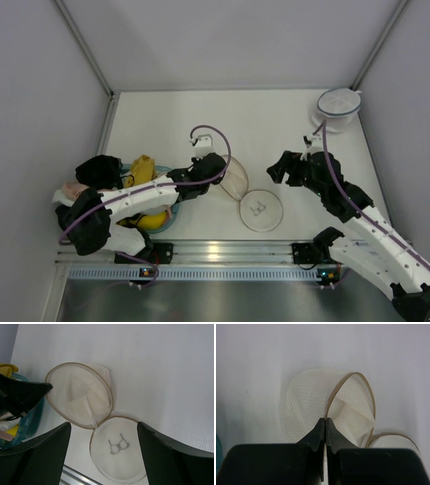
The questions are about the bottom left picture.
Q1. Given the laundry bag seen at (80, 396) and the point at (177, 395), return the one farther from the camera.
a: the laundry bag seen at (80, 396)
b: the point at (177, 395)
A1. a

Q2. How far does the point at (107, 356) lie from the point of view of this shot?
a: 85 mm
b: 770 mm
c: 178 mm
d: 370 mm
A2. d

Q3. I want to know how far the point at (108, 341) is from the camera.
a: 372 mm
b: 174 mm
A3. a

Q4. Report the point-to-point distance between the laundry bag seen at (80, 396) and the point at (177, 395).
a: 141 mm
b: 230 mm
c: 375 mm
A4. b

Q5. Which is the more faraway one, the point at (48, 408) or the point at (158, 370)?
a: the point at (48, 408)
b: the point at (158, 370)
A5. a

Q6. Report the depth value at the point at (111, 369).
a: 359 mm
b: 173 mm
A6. a

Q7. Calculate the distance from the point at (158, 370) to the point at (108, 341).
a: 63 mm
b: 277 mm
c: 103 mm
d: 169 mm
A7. d

